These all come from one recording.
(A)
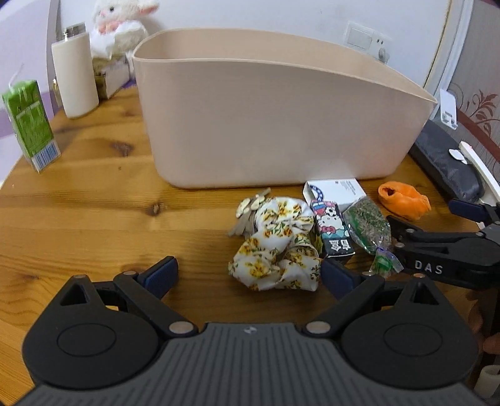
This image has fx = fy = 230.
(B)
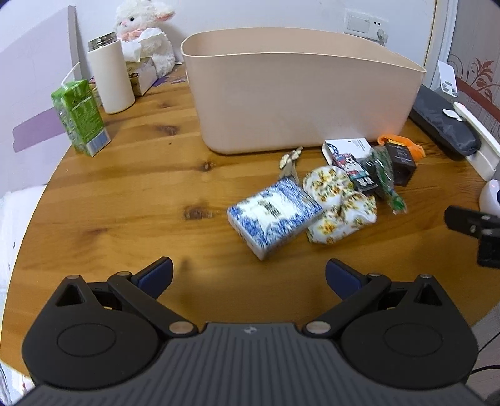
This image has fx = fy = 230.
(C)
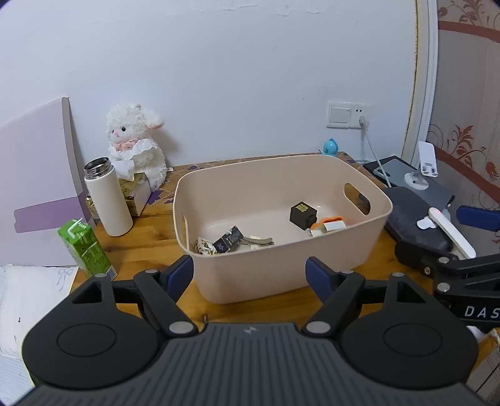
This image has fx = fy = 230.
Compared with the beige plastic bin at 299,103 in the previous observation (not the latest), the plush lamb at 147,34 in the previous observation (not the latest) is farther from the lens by 16.7 centimetres.
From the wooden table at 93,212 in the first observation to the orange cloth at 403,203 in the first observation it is 29.5 centimetres.
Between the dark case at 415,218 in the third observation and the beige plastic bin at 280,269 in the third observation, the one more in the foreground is the beige plastic bin.
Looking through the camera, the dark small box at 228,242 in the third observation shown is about 35.8 centimetres away.
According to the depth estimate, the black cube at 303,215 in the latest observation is 41.7 centimetres from the camera.
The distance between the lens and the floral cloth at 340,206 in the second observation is 18.5 centimetres.
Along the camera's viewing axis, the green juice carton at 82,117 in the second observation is 23.3 centimetres out.
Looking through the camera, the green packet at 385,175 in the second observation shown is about 18.3 centimetres away.
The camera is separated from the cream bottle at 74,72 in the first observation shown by 22.8 centimetres.
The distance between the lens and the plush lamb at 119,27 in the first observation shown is 30.7 centimetres.
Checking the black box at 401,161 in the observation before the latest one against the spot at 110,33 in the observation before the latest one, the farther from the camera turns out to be the spot at 110,33 in the observation before the latest one.
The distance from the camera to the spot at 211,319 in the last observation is 28.5 centimetres.
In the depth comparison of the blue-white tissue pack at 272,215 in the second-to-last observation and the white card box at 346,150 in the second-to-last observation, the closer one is the blue-white tissue pack.
